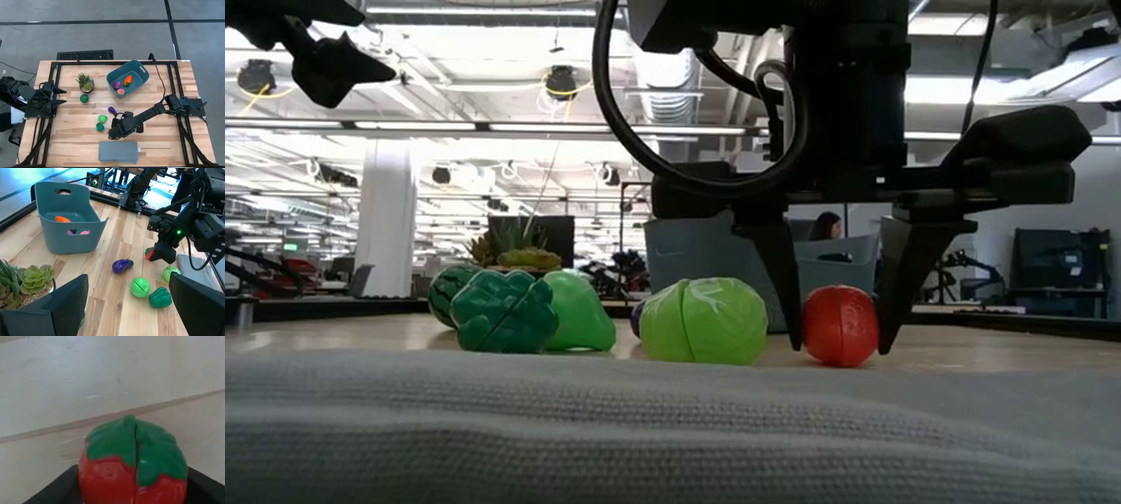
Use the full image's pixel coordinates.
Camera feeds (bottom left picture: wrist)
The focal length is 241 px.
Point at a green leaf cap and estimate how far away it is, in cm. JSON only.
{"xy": [156, 454], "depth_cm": 8.1}
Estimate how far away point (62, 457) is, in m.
0.118
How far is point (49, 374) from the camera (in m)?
0.115
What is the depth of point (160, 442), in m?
0.085
